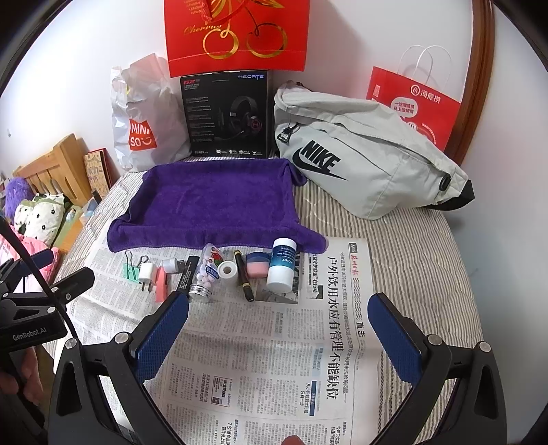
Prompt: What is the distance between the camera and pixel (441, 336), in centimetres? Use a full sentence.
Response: Pixel (441, 336) sits 23.7 cm from the camera.

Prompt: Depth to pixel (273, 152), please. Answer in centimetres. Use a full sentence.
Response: The depth of pixel (273, 152) is 55.0 cm.

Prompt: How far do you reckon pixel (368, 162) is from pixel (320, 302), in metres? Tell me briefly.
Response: Straight-line distance, pixel (368, 162) to pixel (320, 302): 0.242 m.

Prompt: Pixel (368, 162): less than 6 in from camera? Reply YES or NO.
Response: NO.

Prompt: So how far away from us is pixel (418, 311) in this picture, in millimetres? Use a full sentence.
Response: The camera sees pixel (418, 311) at a depth of 270 mm.

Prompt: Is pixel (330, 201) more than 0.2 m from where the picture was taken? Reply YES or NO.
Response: YES.

